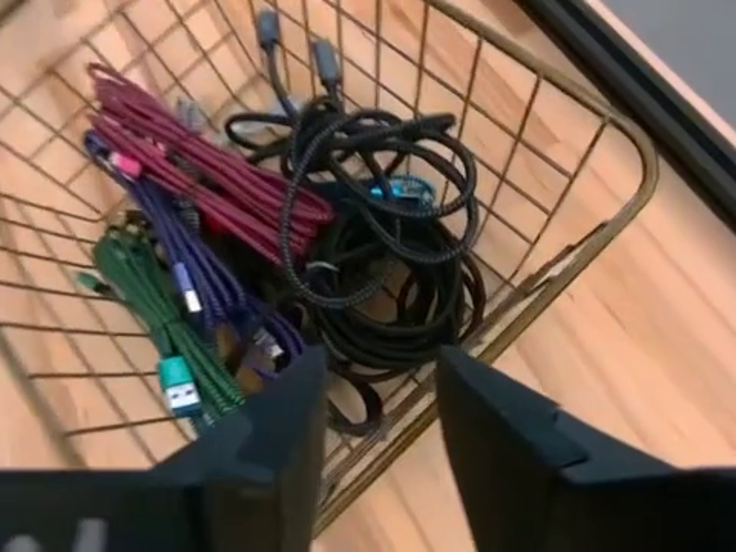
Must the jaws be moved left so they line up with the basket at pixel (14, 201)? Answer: Yep
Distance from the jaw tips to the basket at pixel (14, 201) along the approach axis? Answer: 276 millimeters
